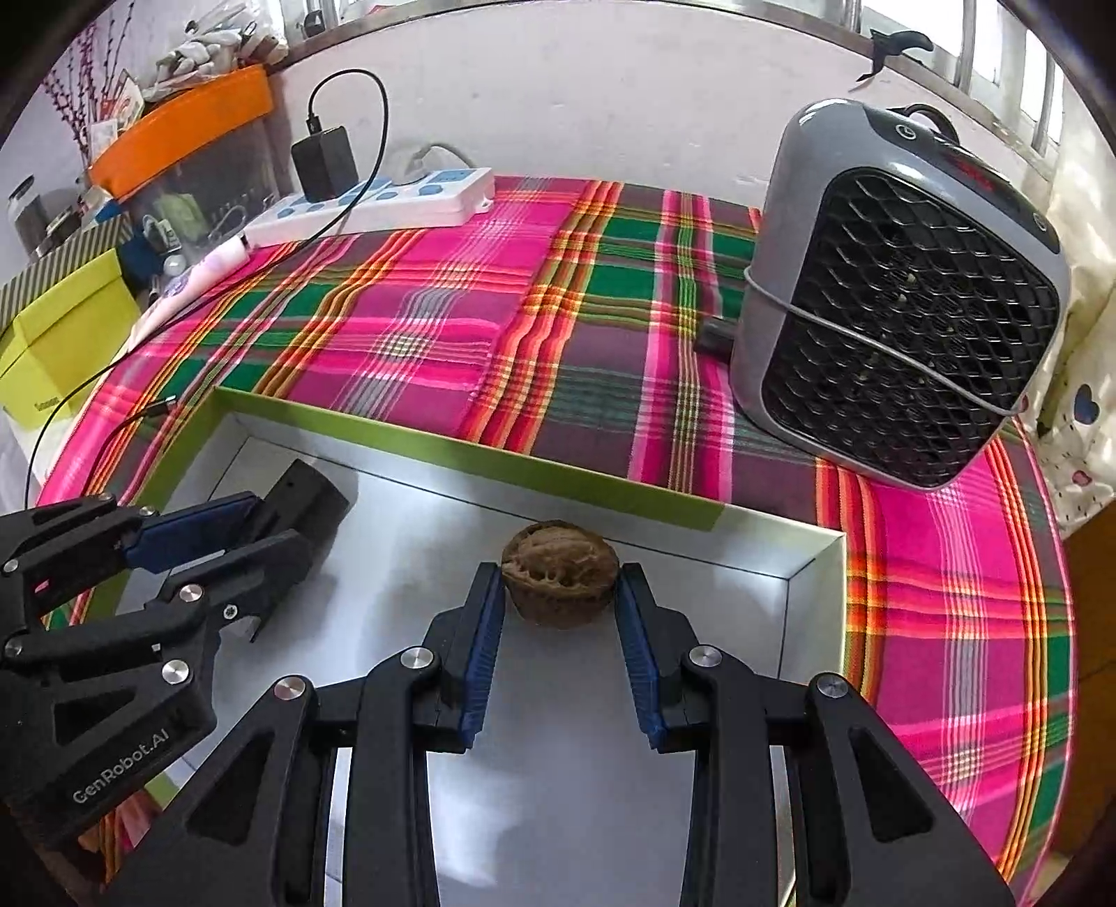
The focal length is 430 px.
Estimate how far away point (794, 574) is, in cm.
11.8
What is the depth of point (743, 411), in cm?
15.6
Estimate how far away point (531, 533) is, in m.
0.115
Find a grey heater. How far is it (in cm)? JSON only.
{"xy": [900, 335], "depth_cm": 9.2}
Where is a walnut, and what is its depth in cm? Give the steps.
Position in the image: (559, 571)
Edge pixels: (501, 561), (613, 587)
Apparent size = √((613 - 501)² + (587 - 561)²) = 115 px
True size ≈ 3.1 cm
Depth = focal length × true size / apparent size = 430 × 3.1 / 115 = 11.6 cm
